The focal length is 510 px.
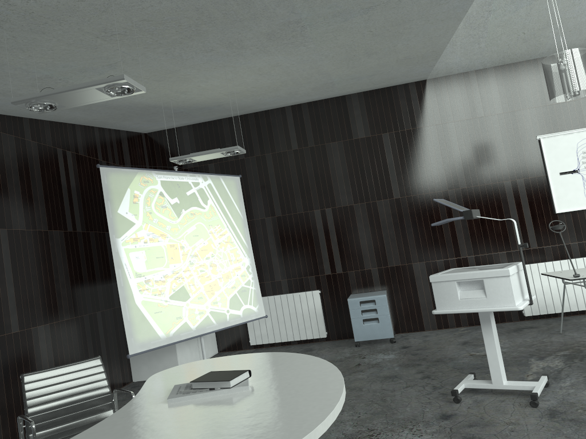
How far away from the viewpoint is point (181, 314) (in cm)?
520

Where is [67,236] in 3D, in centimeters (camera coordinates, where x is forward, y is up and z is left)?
(517, -17, 229)

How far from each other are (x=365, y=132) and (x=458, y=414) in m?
4.20

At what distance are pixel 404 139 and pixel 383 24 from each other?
10.2 ft

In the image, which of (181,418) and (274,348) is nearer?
(181,418)

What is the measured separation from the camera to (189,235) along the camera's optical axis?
5.52 m

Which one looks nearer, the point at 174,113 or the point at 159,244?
the point at 159,244

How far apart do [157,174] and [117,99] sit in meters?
0.89

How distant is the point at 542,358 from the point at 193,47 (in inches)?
154

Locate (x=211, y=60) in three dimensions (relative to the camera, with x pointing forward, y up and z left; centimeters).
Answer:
(393, 123, 63)

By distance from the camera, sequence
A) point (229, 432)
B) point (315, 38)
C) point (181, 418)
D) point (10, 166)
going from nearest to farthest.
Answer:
point (229, 432), point (181, 418), point (315, 38), point (10, 166)

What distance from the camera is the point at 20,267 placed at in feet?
14.6

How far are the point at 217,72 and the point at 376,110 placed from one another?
303 cm

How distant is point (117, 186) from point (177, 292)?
1230 mm

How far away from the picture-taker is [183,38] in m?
3.26

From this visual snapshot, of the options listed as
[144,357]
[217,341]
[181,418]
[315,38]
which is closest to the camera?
[181,418]

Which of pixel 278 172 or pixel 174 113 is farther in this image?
pixel 278 172

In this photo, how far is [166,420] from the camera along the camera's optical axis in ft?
5.40

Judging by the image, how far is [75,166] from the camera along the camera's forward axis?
5.54m

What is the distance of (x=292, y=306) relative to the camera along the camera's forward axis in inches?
268

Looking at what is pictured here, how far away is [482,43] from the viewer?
6.14 meters

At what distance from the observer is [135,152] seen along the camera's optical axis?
7.00 meters

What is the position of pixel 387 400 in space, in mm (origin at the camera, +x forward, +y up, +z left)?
(3937, -1410, -735)
